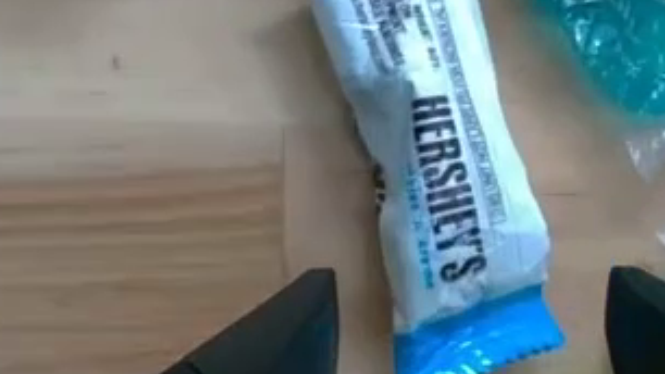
The distance between the camera and the spot at pixel 579,66 comes out to 13.6cm.
The distance between the lens and the spot at pixel 127,172 is 12.3cm.
The spot at pixel 635,327 and the spot at pixel 507,146 differ in depth, and the closer of them is the spot at pixel 635,327.
From where the picture was taken, the spot at pixel 540,370 is about 13.0cm away.
The camera sees the spot at pixel 516,285 at a depth of 11.8cm.
